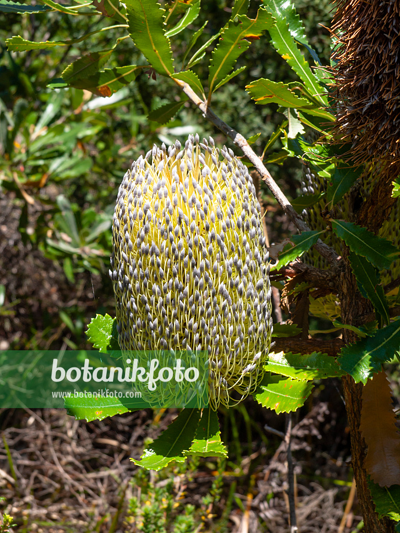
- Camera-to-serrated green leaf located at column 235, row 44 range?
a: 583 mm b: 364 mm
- b
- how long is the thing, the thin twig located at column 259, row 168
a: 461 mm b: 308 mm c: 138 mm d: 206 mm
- c
